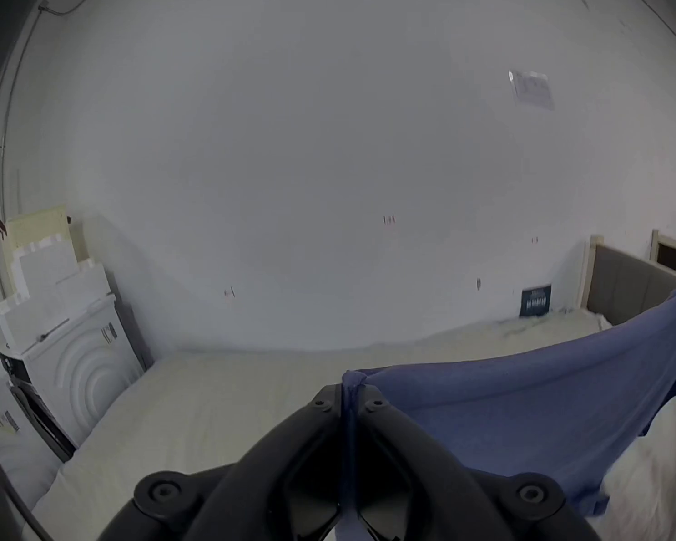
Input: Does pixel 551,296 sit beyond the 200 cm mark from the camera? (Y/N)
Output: N
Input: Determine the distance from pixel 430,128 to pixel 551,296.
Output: 90.5 cm
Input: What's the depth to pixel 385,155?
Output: 79.9 cm
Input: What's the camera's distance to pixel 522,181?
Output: 78.2 cm
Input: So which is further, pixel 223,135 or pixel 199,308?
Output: Pixel 199,308
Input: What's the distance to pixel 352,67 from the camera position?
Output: 70.9 cm
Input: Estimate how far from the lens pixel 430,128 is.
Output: 76.0 cm
